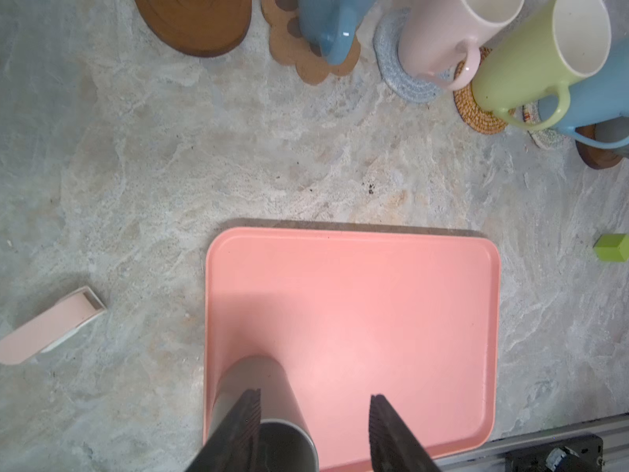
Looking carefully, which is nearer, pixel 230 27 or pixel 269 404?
pixel 269 404

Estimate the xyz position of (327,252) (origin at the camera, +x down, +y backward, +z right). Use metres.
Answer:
(0.019, -0.304, 0.015)

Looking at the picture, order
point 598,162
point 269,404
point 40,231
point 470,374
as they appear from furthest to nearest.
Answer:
1. point 598,162
2. point 470,374
3. point 40,231
4. point 269,404

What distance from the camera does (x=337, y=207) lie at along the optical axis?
0.312 metres

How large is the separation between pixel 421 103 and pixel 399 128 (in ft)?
0.138

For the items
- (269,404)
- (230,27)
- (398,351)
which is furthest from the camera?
(398,351)

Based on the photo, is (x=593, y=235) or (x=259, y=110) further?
(x=593, y=235)

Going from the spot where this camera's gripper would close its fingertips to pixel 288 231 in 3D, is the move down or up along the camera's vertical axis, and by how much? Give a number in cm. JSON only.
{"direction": "up", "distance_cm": 5.7}

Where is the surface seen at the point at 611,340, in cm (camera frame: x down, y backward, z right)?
(16.3, -43.1, 50.1)

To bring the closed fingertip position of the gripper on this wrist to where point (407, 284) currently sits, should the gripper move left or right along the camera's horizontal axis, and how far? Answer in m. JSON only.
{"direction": "right", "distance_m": 0.116}

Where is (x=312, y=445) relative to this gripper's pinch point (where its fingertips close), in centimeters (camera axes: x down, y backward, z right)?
(8.4, -8.7, -0.3)

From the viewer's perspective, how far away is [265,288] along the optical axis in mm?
286

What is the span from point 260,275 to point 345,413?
18.5 cm

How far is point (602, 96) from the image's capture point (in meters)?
0.321

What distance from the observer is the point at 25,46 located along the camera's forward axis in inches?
9.35

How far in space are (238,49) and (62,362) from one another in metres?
0.329

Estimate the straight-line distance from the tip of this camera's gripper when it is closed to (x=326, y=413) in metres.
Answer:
0.250

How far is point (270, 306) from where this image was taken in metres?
0.287

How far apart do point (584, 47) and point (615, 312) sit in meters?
0.409

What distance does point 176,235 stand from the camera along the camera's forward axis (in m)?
0.266

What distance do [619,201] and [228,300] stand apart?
0.632 m

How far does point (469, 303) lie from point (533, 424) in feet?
0.723

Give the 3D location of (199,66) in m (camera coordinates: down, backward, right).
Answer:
(-0.160, -0.274, -0.116)

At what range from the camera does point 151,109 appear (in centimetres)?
26.2

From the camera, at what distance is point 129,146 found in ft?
0.842

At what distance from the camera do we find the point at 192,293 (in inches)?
10.56
